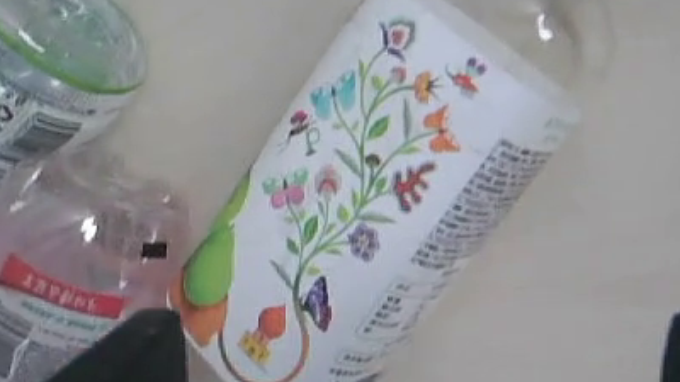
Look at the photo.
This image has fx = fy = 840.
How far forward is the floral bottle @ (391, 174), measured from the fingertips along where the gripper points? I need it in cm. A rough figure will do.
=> 9
